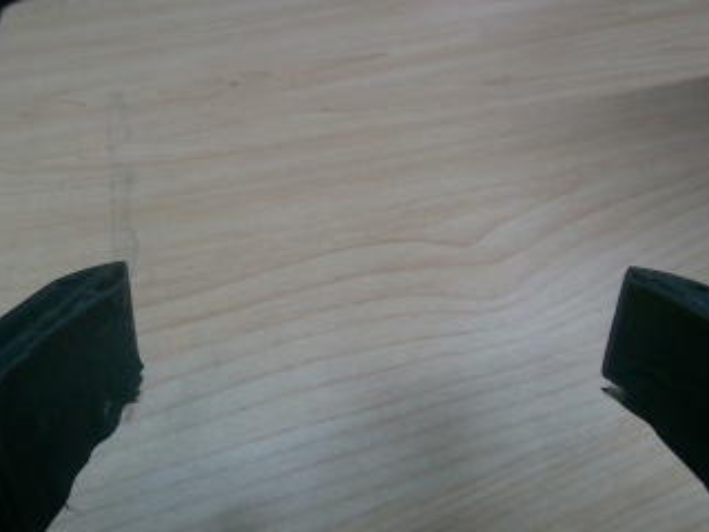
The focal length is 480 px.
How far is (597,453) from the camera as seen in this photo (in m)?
0.125

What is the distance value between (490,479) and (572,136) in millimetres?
170

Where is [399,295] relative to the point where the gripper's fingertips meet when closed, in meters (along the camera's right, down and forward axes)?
(0.012, 0.002, 0.046)

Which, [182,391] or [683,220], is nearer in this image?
[182,391]

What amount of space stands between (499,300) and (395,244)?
0.041 m

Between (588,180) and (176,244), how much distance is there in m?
0.168

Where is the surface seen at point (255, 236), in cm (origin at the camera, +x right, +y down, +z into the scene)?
(-3.7, -1.1, 17.8)

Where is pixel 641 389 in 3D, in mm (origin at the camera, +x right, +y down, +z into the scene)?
(48, 21, 84)

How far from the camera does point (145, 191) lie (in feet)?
0.639

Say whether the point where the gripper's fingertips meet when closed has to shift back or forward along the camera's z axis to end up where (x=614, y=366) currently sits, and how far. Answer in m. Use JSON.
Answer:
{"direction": "back", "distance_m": 0.025}

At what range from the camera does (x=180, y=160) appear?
8.27 inches

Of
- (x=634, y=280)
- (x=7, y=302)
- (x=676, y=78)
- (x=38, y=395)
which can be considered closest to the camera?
(x=38, y=395)

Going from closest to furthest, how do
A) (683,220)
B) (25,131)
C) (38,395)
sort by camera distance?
(38,395) → (683,220) → (25,131)

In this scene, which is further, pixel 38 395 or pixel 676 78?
pixel 676 78

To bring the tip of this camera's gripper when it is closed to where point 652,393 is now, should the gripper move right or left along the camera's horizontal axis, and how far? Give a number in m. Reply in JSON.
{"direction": "right", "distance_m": 0.046}

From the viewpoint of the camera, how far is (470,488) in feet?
0.386

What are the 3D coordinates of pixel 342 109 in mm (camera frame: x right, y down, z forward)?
(-6, -79, 243)

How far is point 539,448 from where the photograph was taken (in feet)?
0.411

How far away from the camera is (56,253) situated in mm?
169

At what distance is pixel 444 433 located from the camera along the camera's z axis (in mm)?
127

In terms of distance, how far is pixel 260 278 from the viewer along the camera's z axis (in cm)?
16.4

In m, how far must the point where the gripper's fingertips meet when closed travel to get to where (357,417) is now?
0.037

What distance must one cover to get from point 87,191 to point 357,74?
0.157 m

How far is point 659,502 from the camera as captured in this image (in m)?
0.117

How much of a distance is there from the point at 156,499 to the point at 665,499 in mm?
122

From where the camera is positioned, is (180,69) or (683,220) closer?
(683,220)

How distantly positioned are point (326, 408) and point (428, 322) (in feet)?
0.141
